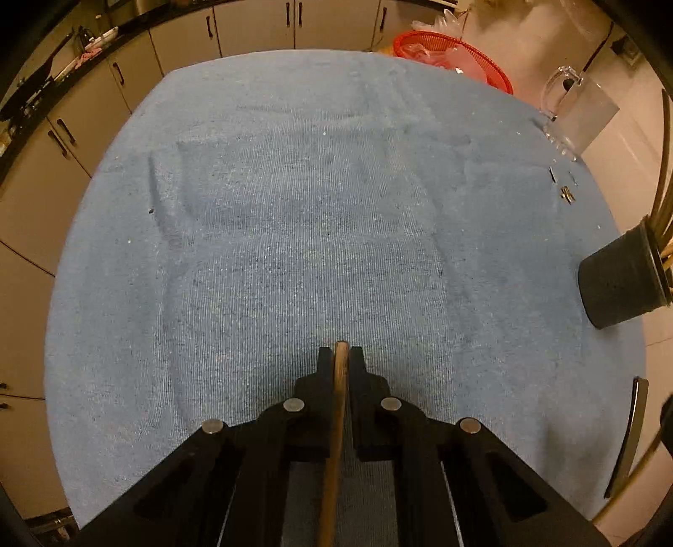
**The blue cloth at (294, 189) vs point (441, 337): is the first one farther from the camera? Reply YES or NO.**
YES

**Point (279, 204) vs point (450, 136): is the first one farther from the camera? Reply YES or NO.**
NO

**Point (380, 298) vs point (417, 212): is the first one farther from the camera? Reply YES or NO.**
NO

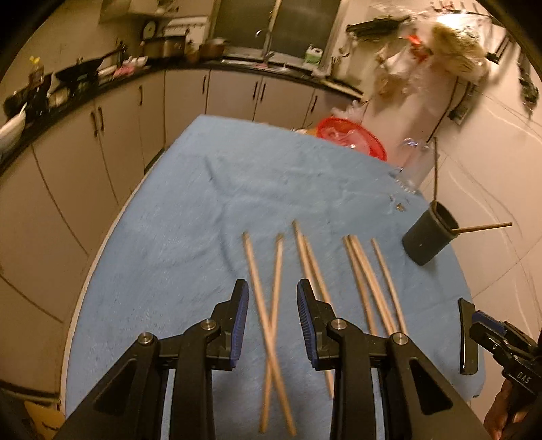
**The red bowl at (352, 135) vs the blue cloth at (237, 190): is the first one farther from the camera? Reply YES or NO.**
YES

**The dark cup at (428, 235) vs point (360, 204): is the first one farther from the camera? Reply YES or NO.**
NO

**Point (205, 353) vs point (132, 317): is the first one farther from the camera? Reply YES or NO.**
NO

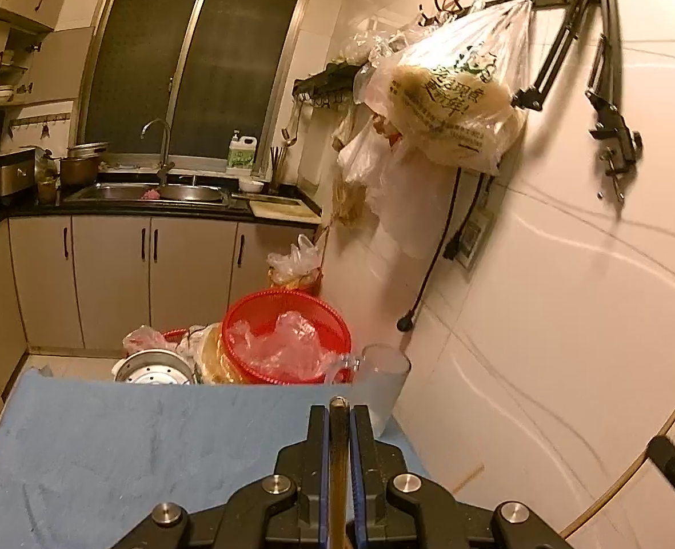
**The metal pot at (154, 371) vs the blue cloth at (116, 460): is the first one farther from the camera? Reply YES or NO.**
YES

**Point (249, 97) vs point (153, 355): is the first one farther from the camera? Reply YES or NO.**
YES

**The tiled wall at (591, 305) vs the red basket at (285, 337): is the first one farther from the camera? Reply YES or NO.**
NO

